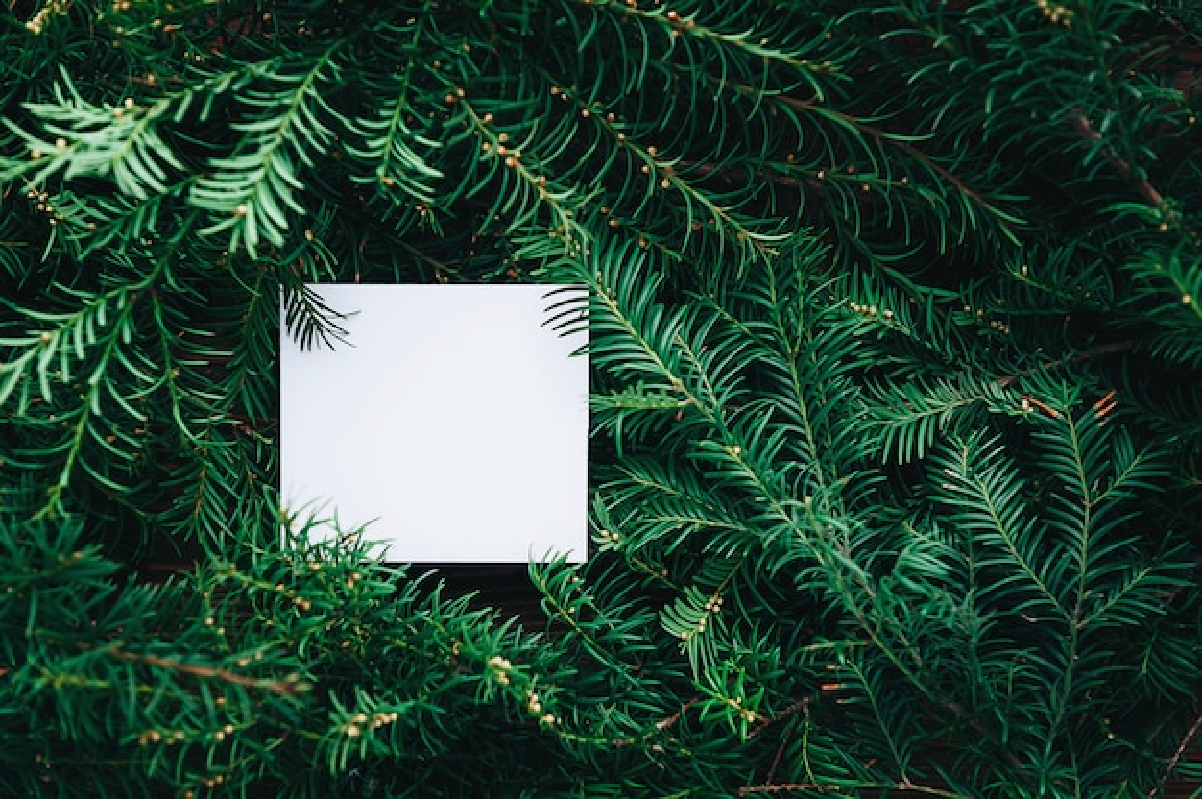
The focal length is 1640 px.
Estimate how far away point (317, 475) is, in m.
0.531
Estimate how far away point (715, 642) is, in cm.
51.1
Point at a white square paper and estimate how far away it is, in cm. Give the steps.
Position in the image: (442, 423)
Opposite edges: (281, 369), (584, 473)
Apparent span = √((584 − 281)² + (473 − 369)²) = 320 px
True span ≈ 10.4 cm
Depth = focal length × true span / apparent span = 1640 × 10.4 / 320 = 53.3 cm
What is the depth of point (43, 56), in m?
0.499
